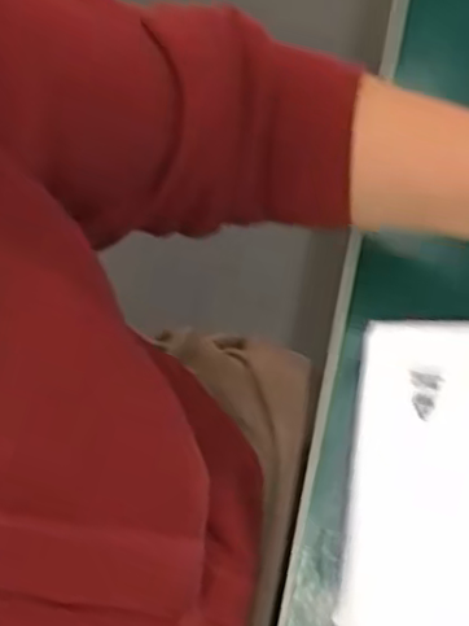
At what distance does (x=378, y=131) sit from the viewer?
0.40 meters

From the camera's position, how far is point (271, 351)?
2.027 feet

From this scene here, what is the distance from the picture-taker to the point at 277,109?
1.345 ft

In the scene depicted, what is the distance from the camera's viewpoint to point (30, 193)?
292 mm

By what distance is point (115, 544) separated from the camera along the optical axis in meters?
0.28

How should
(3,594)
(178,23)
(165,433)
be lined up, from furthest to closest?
(178,23) > (165,433) > (3,594)

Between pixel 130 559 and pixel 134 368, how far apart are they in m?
0.08

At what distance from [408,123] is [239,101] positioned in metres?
0.08

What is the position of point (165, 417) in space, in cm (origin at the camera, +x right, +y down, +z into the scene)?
(-2.8, 4.3, 33.3)

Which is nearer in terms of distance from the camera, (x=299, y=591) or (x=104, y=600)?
(x=104, y=600)

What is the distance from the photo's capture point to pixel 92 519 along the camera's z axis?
0.28m

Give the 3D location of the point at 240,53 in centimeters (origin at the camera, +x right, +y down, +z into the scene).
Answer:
(0.3, -11.9, 39.3)

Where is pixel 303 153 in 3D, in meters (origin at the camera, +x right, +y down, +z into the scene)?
(0.035, -0.080, 0.422)

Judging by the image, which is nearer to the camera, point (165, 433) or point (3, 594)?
point (3, 594)

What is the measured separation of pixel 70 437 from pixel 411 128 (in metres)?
0.22

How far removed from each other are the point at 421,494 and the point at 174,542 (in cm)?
18.1

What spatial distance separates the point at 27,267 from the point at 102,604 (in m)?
0.12

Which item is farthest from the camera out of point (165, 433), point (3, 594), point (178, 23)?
point (178, 23)

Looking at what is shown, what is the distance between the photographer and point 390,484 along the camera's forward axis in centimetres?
43.4

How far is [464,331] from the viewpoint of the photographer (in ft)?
1.47

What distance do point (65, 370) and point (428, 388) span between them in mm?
226

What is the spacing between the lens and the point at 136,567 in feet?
0.94

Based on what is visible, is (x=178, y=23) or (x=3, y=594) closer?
(x=3, y=594)
